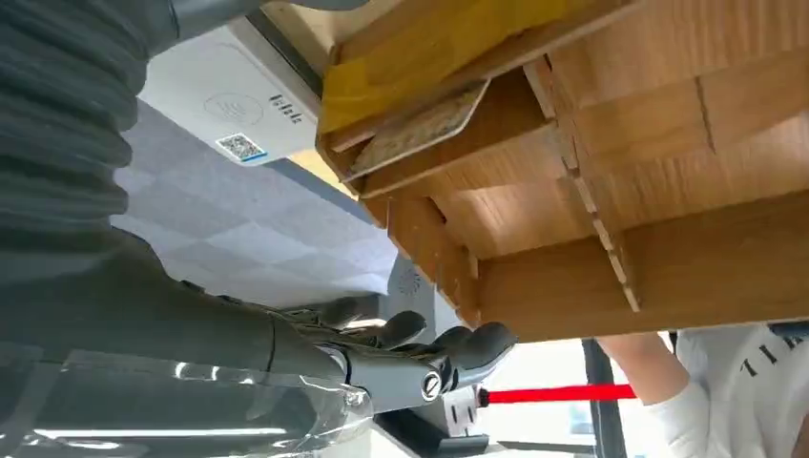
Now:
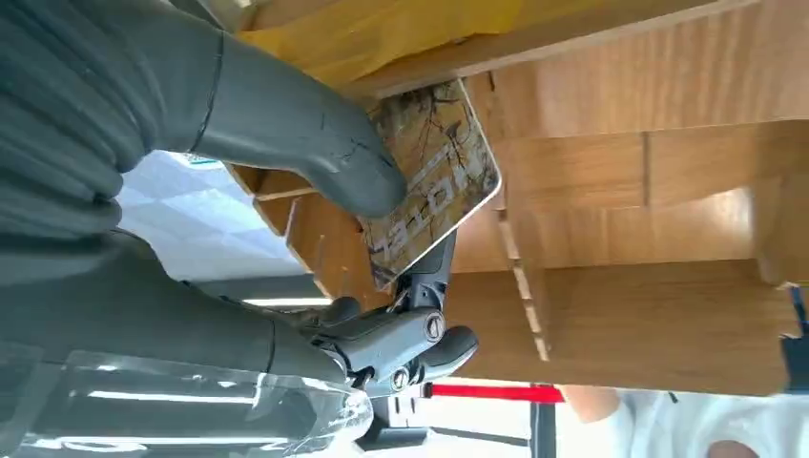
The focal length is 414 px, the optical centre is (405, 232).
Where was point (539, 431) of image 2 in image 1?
[608, 436]
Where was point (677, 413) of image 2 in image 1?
[763, 390]
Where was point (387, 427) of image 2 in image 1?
[447, 438]
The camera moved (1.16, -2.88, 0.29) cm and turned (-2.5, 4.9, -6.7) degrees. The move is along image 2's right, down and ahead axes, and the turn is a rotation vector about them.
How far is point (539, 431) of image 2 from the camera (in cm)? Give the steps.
Same point in image 1: (608, 436)
Lens distortion: small
With the camera's turn undone = (608, 436) rotated by (2.5, -4.9, 6.7) degrees = (540, 426)
Shift in y = 426 - 431 = -5 px, too small to triangulate
Estimated depth: about 298.1 cm
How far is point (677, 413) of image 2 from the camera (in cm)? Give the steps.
Same point in image 1: (763, 390)
Lens distortion: small
With the camera's turn undone = (763, 390) rotated by (2.5, -4.9, 6.7) degrees = (682, 396)
Shift in y = 396 - 413 = -17 px
Pixels from centre = 396 - 232 = 164 px
Depth = (focal length * move down - pixels from centre * move ahead) / shift = (414 * (-2.88) - 164 * 0.29) / (-17) = (-1192.32 - 47.56) / (-17) = -1239.88 / (-17) = 72.9 cm
